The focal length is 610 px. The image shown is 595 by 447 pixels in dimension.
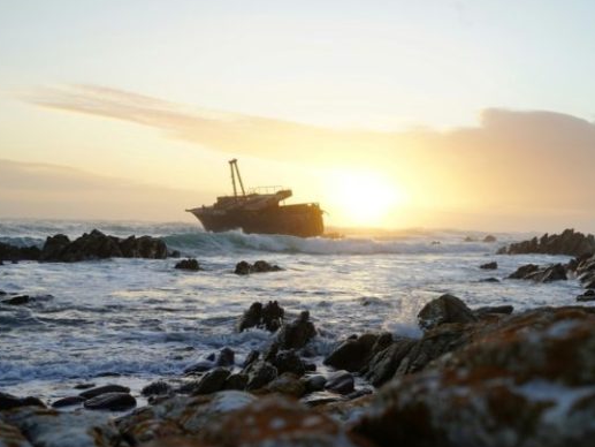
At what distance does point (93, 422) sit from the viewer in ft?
20.9

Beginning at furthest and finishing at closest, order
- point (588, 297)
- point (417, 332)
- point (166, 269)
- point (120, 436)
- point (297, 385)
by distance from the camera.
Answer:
point (166, 269)
point (588, 297)
point (417, 332)
point (297, 385)
point (120, 436)

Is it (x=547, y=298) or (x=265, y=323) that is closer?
(x=265, y=323)

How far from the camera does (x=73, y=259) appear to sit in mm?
43987

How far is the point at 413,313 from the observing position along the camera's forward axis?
22.2m

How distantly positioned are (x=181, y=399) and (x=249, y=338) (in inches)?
447

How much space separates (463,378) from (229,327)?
17029 mm

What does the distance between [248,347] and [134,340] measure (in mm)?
3267

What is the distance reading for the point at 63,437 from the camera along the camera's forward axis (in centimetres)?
586

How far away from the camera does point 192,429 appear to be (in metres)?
6.37

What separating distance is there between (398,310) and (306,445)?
21.1 meters

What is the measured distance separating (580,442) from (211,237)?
64261mm

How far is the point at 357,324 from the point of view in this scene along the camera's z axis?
20569 millimetres

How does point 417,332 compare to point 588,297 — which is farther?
point 588,297

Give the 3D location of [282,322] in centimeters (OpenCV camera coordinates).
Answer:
(-49, 331, 2053)

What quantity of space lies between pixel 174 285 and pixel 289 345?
16.4 metres

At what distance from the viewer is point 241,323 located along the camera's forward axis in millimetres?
19696

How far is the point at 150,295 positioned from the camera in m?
27.3

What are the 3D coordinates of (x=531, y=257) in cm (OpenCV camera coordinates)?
(2560, 373, 6543)

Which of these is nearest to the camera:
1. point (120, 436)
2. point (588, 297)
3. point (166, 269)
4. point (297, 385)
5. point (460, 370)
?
point (460, 370)

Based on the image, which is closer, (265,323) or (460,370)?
(460,370)

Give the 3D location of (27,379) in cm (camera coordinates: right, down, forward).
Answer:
(-598, 346, 1388)

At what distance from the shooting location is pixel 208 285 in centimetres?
3263
